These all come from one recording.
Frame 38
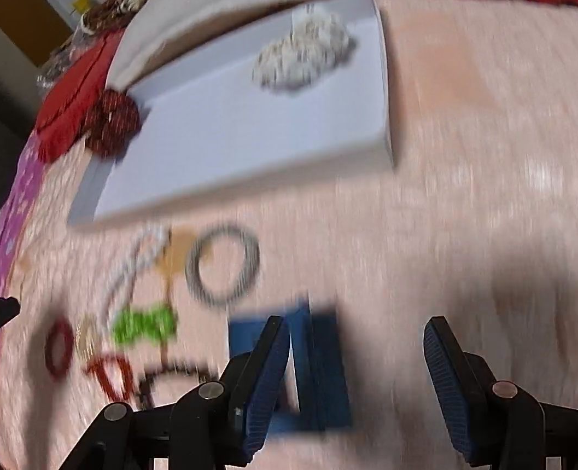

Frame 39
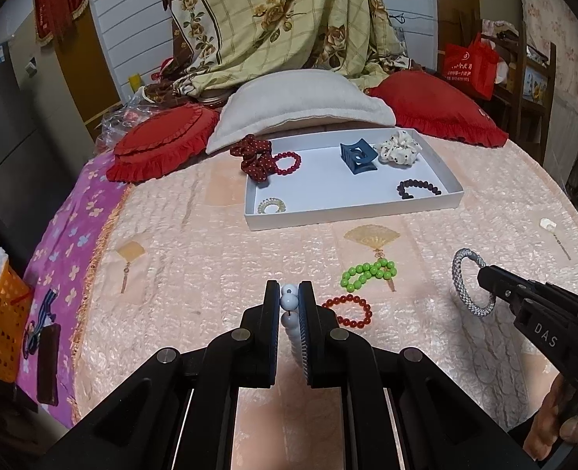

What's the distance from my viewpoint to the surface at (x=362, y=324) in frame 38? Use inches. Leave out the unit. 6
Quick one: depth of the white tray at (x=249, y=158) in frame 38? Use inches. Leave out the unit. 10
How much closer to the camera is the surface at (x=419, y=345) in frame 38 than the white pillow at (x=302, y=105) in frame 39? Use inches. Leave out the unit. 12
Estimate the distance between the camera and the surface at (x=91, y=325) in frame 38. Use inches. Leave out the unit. 10
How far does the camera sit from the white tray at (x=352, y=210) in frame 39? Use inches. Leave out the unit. 13
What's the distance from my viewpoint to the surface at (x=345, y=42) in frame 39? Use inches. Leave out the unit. 30
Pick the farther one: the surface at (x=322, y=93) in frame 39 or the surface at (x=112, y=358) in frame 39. surface at (x=322, y=93) in frame 39
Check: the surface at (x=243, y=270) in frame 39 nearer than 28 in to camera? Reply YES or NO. YES.
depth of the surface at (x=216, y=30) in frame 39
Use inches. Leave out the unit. 29
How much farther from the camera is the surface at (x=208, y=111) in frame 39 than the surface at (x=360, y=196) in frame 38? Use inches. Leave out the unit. 14
